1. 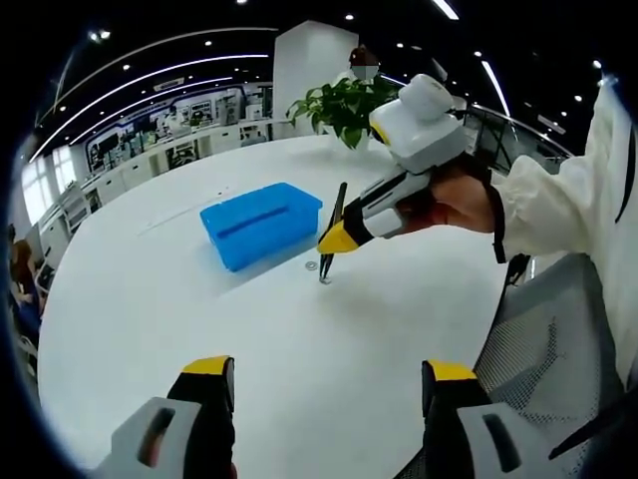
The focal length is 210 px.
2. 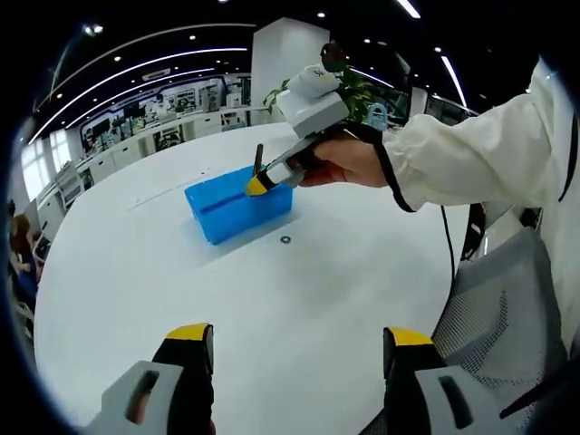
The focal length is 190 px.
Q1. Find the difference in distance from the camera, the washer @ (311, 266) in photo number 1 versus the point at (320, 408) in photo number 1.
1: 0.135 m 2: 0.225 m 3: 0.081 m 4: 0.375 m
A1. 1

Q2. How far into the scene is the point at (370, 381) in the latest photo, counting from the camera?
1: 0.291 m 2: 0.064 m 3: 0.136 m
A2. 3

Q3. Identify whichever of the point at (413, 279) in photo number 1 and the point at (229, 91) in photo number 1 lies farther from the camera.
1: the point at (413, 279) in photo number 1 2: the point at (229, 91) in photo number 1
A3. 2

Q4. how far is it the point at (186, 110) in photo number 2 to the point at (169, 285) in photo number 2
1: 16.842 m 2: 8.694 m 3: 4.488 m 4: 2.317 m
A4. 3

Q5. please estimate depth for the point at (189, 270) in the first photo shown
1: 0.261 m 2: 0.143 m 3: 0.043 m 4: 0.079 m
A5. 1

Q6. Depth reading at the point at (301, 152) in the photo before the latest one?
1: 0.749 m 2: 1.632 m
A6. 1

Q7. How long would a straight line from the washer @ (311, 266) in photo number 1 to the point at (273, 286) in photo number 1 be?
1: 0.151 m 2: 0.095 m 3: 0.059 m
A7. 3

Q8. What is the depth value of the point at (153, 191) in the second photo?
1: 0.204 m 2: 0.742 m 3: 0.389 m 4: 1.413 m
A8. 3

